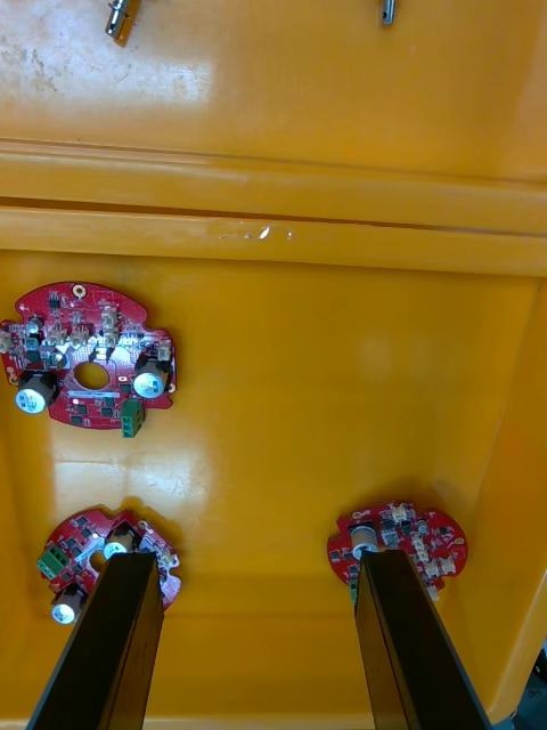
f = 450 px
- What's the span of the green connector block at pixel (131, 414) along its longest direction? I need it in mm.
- Around 20 mm.
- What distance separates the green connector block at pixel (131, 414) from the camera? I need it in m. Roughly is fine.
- Around 0.24 m.
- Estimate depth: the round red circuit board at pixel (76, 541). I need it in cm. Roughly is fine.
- Around 29 cm.
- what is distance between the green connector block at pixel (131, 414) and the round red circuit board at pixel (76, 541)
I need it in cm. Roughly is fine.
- Around 11 cm.
